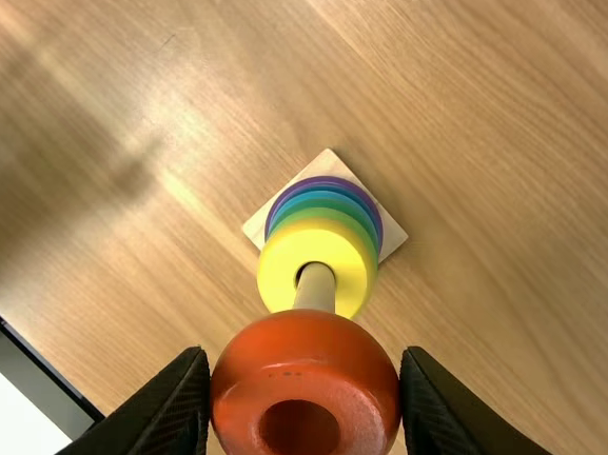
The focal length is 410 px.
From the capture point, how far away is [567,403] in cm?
31.4

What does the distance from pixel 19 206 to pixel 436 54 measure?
13.05 inches

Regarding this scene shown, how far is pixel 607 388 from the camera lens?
0.310 metres

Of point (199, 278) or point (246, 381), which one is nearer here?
point (246, 381)

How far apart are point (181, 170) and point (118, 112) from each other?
63mm

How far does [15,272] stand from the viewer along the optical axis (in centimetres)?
32.2

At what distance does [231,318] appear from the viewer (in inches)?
12.53

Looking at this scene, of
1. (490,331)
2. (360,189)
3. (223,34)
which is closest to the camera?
(360,189)

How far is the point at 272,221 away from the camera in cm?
24.2

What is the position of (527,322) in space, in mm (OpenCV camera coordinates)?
(168, 72, 306)

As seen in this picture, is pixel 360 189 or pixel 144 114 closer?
pixel 360 189

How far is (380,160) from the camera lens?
11.59 inches

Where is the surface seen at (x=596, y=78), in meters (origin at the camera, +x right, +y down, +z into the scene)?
(0.201, -0.103, 0.276)

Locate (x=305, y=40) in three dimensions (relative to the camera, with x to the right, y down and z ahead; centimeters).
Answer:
(0.1, -13.2, 28.5)

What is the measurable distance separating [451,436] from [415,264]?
0.810 feet

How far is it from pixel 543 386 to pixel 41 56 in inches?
17.79

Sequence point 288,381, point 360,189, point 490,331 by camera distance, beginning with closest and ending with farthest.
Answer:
point 288,381 < point 360,189 < point 490,331

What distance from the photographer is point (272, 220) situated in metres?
0.245

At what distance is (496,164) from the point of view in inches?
11.41

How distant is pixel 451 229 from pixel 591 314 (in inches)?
4.88

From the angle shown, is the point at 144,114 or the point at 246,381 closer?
the point at 246,381

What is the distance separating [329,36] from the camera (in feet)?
0.929

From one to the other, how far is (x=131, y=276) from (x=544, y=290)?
31.3 centimetres
